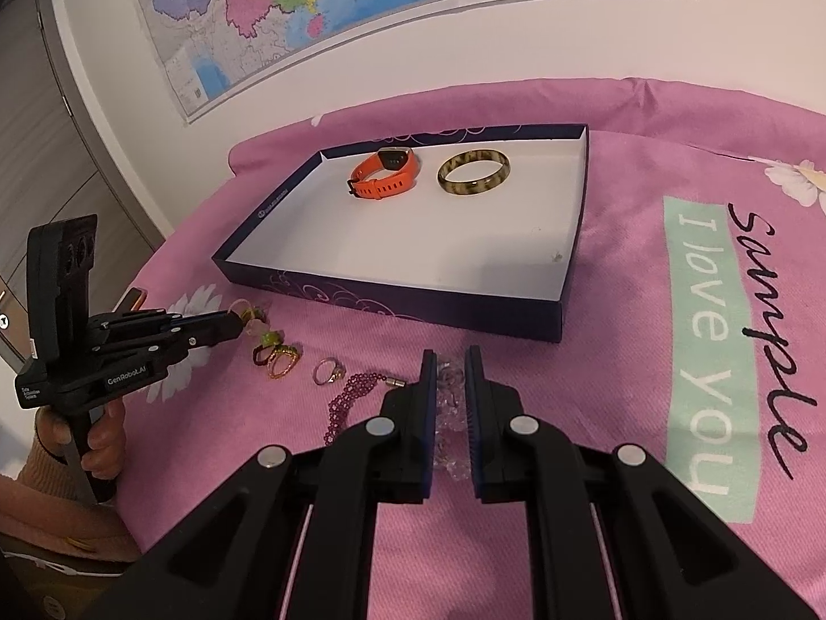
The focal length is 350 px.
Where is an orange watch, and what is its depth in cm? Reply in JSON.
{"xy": [403, 161], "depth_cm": 32.1}
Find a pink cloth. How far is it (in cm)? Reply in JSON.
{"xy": [453, 557], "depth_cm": 10.5}
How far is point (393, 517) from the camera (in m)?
0.12
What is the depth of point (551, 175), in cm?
26.2
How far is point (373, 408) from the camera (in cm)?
16.5
